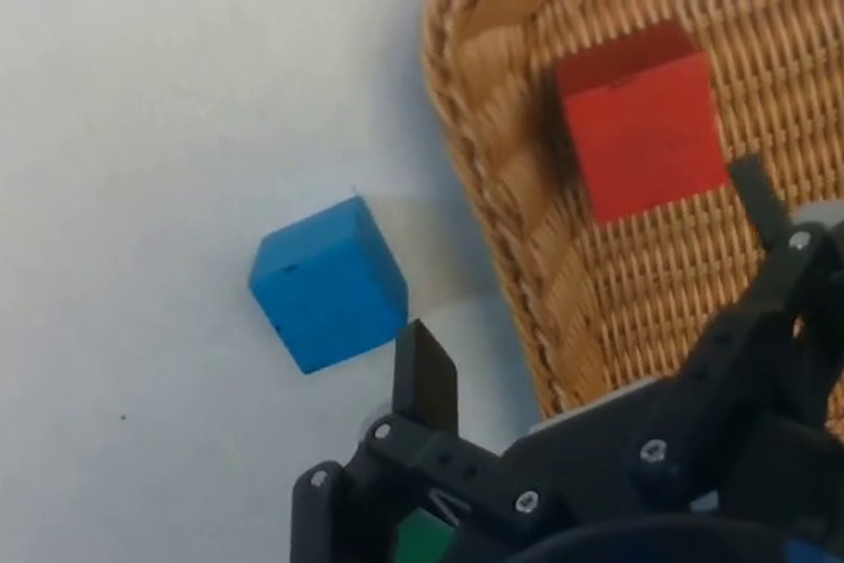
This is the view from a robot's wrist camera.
**Question:** Check whether the width of the red block located at (x=640, y=119) is under 0.08m. (yes/no)
**Answer:** yes

**Question:** From where the camera stands, is the blue block located at (x=327, y=283) or the red block located at (x=640, y=119) closer?
**Answer:** the red block

